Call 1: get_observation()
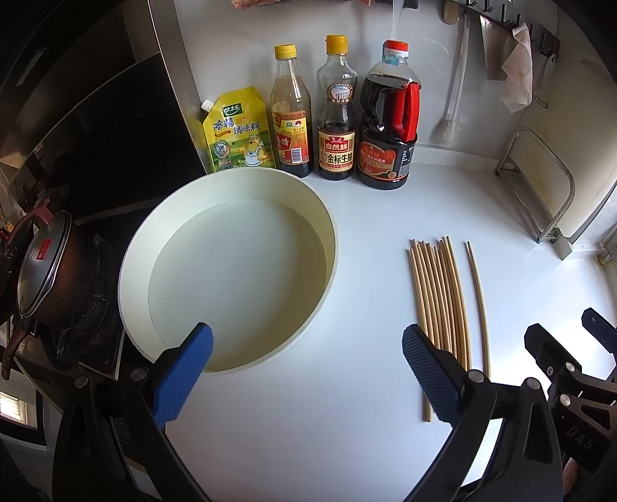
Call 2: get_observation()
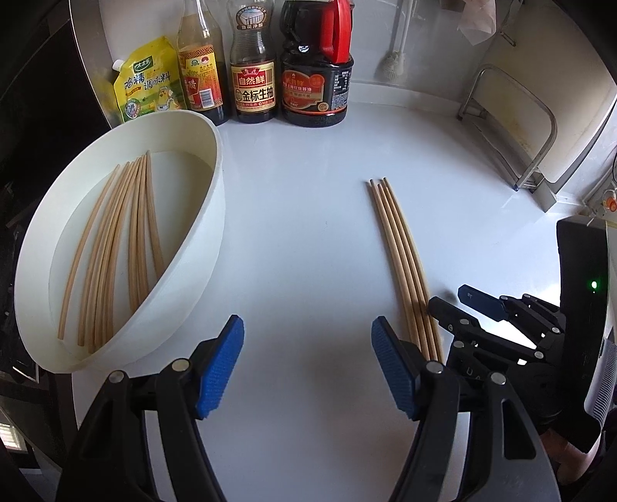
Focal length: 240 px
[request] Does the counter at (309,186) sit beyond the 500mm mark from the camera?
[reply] No
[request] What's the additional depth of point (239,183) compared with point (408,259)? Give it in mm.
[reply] 41mm
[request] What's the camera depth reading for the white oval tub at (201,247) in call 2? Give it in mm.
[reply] 138mm
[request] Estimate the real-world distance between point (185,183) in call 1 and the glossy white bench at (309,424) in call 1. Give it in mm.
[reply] 452mm
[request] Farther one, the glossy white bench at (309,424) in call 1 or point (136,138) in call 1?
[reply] Point (136,138) in call 1
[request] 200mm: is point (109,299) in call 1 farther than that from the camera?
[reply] Yes
